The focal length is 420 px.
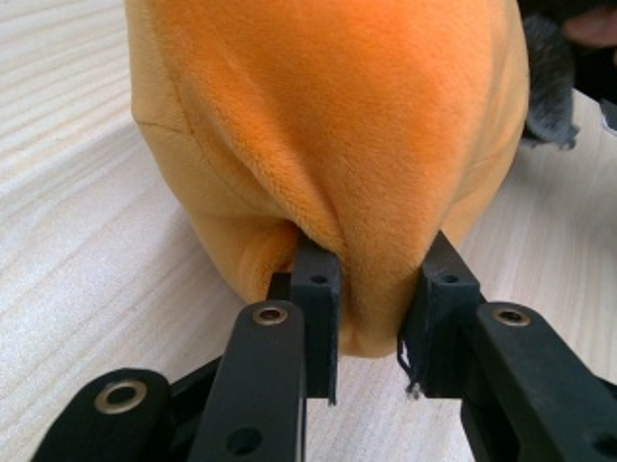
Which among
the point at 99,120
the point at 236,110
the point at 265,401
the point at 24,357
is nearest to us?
the point at 265,401

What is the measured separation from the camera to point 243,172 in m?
0.086

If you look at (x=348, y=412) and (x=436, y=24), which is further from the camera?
(x=348, y=412)

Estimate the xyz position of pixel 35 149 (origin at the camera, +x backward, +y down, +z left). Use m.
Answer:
(-0.162, -0.031, 0.102)

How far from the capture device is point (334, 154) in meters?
0.077

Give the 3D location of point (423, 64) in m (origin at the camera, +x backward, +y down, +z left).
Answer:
(-0.082, -0.033, -0.023)

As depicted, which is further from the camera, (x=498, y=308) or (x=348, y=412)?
(x=348, y=412)

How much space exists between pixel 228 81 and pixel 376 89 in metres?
0.027

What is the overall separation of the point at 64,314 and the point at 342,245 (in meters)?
0.094

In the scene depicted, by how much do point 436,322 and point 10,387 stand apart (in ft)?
0.366

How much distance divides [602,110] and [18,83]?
1.345 feet

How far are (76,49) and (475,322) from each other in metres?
0.217

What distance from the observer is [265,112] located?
0.077 metres

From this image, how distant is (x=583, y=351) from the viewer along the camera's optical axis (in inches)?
6.96

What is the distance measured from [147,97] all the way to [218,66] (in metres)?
0.020

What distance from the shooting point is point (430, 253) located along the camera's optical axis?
0.086 meters

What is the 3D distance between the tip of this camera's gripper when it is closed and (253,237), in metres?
0.032

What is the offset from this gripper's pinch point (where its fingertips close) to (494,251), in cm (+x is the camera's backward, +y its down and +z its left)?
(-8.7, 0.2, -7.6)

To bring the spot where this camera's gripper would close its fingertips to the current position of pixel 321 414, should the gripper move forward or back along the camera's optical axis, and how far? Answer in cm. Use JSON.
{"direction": "forward", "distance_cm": 1.8}

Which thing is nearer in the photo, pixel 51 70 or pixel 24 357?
pixel 24 357

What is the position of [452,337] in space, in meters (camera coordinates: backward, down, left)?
(-0.076, 0.020, -0.027)

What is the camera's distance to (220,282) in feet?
0.491

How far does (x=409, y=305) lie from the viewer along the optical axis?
0.087 meters

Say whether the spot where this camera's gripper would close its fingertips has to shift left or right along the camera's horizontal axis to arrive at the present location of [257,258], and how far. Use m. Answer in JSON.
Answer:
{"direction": "left", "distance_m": 0.027}

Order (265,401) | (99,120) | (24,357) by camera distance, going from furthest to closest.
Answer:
1. (99,120)
2. (24,357)
3. (265,401)

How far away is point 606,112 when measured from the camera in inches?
13.43

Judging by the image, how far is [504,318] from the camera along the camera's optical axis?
2.75 inches
